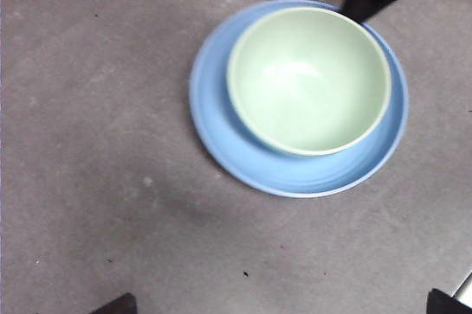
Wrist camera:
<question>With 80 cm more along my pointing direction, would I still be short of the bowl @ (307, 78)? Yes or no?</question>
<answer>No.</answer>
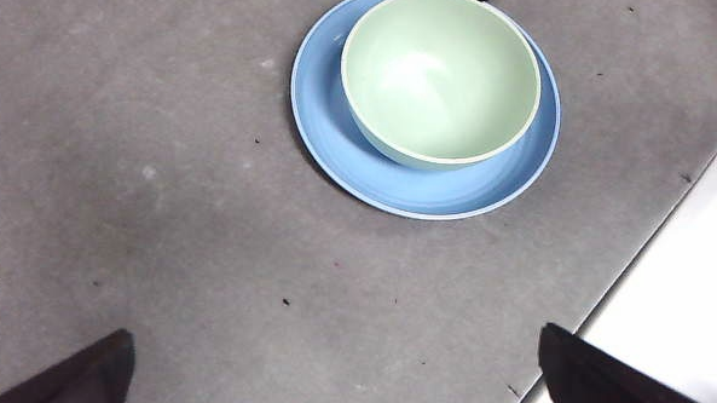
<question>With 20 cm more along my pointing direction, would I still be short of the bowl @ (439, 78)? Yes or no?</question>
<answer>Yes.</answer>
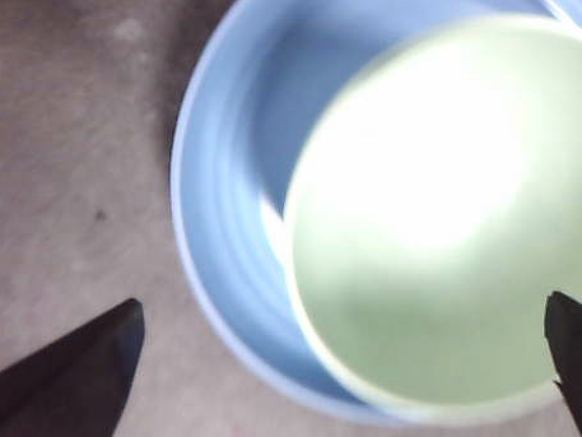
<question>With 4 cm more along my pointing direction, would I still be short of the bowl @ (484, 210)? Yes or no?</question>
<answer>Yes.</answer>
